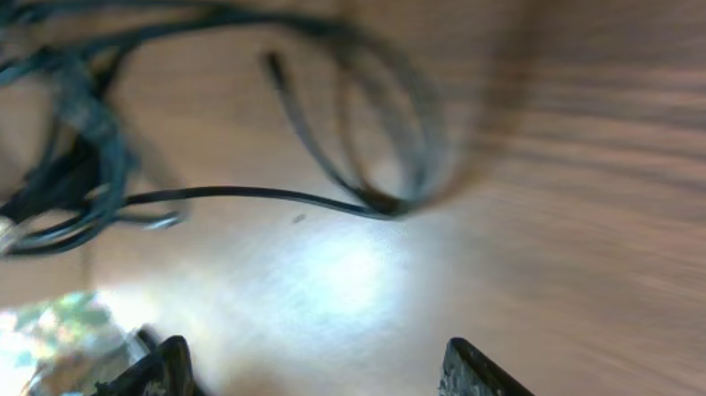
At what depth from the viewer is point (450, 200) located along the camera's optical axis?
0.223 metres

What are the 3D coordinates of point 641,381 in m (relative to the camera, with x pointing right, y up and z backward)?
(0.106, -0.068, -0.173)

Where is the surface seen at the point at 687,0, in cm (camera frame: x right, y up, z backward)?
(10.4, 6.2, -15.0)

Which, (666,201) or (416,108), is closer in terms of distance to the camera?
(666,201)

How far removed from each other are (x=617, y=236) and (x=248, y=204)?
26.3 cm

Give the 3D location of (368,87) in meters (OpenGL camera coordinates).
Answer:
(0.008, 0.061, -0.251)

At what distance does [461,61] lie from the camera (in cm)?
20.9

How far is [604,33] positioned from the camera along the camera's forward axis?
0.546 ft

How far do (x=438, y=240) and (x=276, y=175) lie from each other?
0.143 meters

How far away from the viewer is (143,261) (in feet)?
1.931

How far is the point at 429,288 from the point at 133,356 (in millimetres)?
529

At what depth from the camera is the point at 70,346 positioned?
85.07 inches

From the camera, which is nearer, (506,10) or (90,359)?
(506,10)

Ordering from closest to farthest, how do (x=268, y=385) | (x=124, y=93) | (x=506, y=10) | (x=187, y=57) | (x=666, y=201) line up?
(x=666, y=201) < (x=506, y=10) < (x=268, y=385) < (x=187, y=57) < (x=124, y=93)

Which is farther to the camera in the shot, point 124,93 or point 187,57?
point 124,93

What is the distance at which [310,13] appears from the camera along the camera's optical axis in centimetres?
27.8

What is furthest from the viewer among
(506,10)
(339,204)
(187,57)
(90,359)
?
(90,359)

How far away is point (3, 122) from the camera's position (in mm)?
764

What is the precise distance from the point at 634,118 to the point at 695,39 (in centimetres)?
2.8

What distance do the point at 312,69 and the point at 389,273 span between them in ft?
0.440

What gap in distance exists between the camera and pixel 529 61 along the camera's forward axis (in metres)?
0.187

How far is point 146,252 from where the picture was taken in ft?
1.882

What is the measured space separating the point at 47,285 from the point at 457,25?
94.9 centimetres
